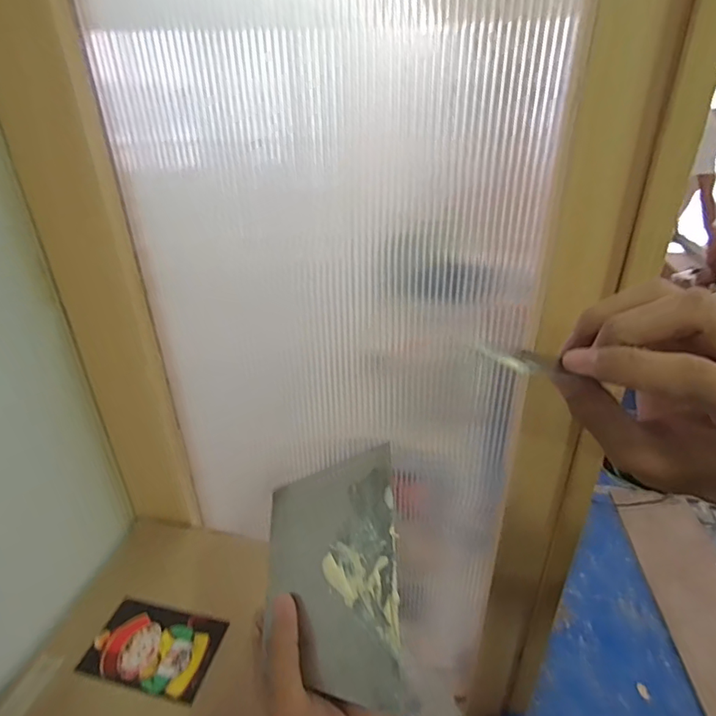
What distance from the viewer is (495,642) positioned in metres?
0.58

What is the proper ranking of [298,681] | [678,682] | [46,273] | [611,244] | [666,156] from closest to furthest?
[298,681]
[666,156]
[611,244]
[46,273]
[678,682]

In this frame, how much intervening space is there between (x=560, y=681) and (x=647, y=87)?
176.9 cm

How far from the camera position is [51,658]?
18.42 inches

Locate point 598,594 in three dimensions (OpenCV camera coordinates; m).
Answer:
(0.896, 0.881, 1.772)

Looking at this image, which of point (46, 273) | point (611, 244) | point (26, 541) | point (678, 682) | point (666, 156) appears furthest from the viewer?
point (678, 682)

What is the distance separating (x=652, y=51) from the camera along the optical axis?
0.29 meters

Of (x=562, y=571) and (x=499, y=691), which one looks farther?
(x=499, y=691)

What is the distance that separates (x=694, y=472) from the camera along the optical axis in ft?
0.72

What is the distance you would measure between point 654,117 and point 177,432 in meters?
0.53

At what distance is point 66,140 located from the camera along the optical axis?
15.94 inches

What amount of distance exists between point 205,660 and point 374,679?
0.28m

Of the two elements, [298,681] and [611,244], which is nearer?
[298,681]

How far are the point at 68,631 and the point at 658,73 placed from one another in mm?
700

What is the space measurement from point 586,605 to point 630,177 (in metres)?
1.86

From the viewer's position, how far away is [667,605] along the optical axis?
5.748 ft

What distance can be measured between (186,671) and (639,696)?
5.531 feet

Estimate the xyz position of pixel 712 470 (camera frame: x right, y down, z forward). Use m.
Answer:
(0.164, 0.052, 0.221)

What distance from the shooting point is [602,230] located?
0.35 meters

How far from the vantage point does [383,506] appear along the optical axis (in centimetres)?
29.8

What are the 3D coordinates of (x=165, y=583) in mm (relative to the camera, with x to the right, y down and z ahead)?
(-214, 251, 527)

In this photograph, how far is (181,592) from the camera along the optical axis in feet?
1.69
